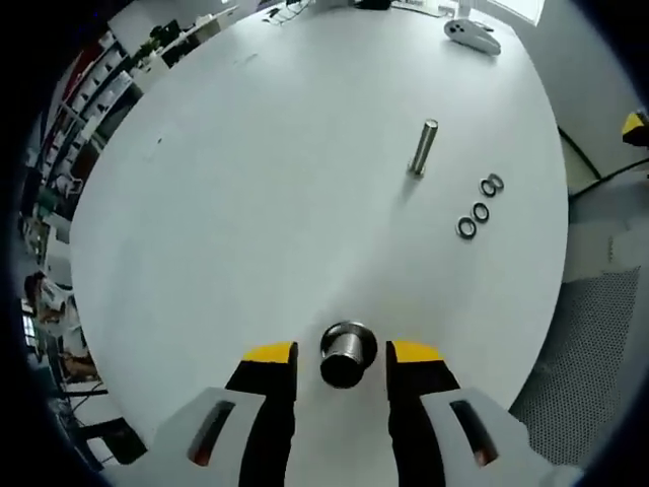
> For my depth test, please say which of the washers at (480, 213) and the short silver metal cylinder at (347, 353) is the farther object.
The farther one is the washers.
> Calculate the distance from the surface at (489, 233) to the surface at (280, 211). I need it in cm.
I get 18.5 cm.
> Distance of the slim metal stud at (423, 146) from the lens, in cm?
Close to 13.6 cm.
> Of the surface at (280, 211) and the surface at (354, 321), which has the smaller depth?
Looks like the surface at (354, 321).
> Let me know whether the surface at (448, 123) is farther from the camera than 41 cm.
no
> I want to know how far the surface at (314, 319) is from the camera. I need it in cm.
I'd say 15.5 cm.
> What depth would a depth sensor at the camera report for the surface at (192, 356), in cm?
It's 15.4 cm away.
